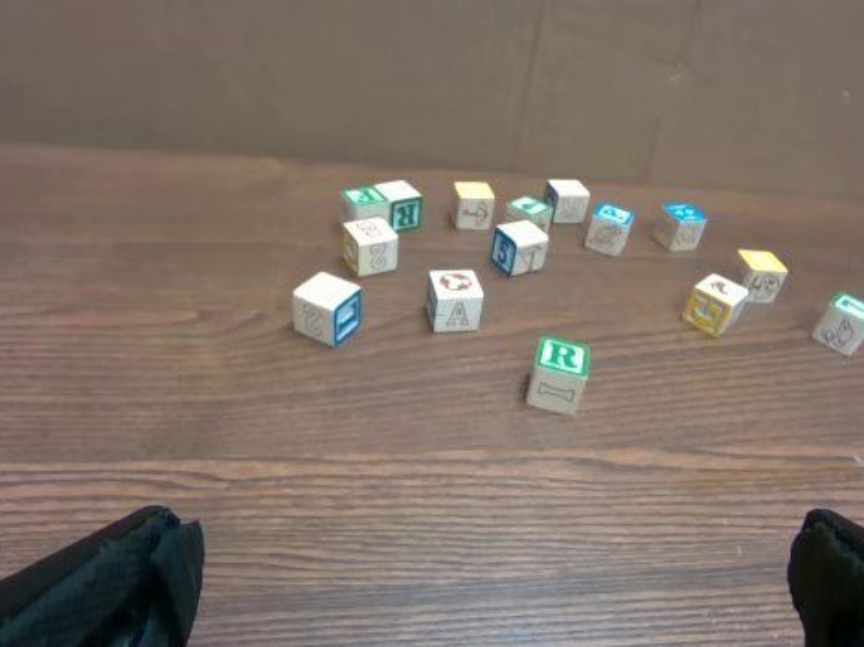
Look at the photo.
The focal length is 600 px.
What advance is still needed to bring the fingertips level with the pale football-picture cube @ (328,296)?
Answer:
25.9 centimetres
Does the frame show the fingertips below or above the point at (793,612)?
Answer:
Above
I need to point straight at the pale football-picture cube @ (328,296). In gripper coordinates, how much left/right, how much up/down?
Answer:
Left: 8.8 centimetres, down: 6.6 centimetres
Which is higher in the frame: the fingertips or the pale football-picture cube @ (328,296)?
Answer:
The pale football-picture cube @ (328,296)
